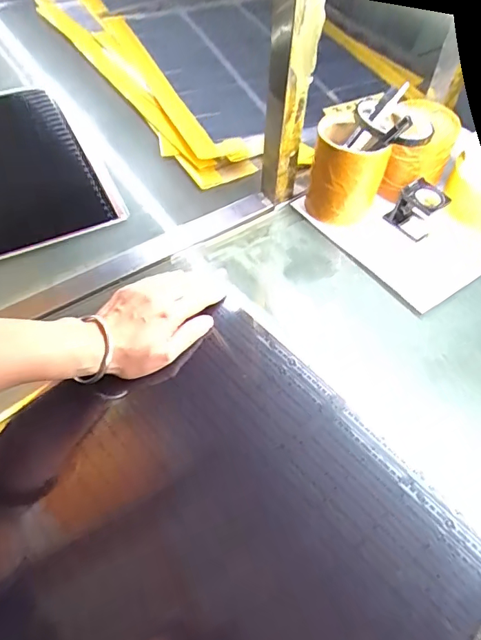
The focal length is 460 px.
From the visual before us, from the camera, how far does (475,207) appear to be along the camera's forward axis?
54.3 centimetres

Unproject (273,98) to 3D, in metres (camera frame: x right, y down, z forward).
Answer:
(0.034, -0.229, 0.477)

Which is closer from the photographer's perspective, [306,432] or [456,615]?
[456,615]

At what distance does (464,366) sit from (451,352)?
1.8 cm

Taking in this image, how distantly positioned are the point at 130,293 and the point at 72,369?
0.297ft

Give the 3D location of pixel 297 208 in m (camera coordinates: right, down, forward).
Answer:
(0.070, -0.137, 0.569)

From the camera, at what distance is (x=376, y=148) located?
1.565 feet

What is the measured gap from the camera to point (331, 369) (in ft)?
1.472

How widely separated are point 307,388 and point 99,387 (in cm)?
19.0

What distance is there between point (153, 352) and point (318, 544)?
0.676 feet

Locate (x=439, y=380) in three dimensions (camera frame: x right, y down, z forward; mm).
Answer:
(190, 58, 442)

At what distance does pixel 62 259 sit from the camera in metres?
0.516

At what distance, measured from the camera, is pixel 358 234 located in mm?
551

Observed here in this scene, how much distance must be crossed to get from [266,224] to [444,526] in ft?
1.187

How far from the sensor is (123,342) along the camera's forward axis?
401mm

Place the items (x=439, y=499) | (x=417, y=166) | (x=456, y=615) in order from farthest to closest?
(x=417, y=166) > (x=439, y=499) > (x=456, y=615)

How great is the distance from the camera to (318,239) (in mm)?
543

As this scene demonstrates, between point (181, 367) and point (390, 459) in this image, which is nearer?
point (390, 459)

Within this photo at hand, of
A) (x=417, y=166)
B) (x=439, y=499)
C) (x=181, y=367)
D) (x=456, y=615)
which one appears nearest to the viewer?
(x=456, y=615)

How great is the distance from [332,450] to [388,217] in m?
0.300

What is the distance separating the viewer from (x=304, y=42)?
1.363 ft

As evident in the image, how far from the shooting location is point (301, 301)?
50.3 centimetres

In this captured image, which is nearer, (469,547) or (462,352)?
(469,547)
